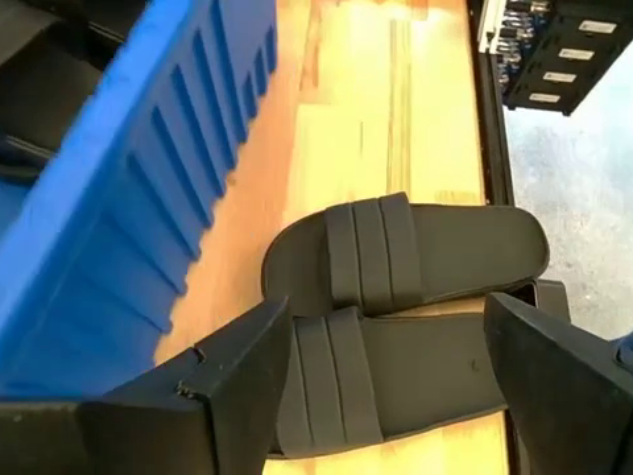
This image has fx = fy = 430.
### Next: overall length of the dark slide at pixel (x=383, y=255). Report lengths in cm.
23.1

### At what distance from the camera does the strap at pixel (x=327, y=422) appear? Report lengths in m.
0.268

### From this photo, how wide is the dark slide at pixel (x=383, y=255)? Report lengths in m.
0.086

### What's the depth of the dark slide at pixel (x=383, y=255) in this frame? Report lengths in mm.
319

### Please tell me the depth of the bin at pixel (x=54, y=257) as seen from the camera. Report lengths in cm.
16.6

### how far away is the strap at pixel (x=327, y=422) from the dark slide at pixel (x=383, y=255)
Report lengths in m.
0.122

